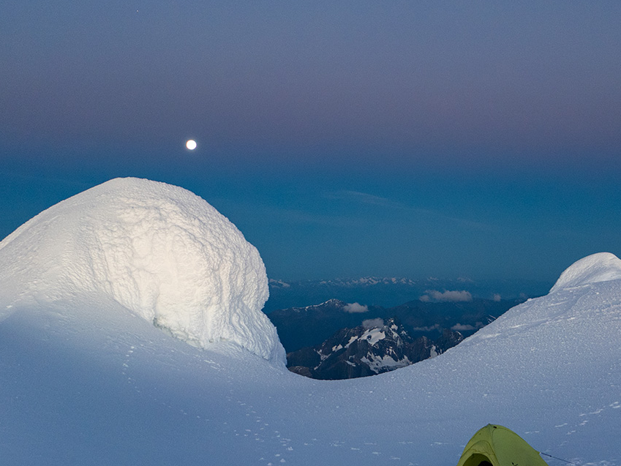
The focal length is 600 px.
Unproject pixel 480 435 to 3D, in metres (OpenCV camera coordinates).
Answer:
(3.88, 4.69, 13.02)

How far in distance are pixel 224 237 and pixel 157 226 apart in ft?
13.1

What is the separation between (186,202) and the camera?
38.0 meters

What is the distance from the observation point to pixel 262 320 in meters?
39.2

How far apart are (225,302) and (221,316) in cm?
92

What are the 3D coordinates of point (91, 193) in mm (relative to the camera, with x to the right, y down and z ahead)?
(-12220, -1974, 37566)

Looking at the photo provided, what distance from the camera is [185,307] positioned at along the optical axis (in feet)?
113

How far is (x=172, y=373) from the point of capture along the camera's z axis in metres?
26.8

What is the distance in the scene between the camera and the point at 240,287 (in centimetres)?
3761

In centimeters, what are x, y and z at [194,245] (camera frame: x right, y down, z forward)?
(-626, 88, 3525)

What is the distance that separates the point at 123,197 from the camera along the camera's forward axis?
1435 inches

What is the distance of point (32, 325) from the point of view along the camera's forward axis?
26681 millimetres

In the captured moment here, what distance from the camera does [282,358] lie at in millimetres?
39274

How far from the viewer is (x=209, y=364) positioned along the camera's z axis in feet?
98.0
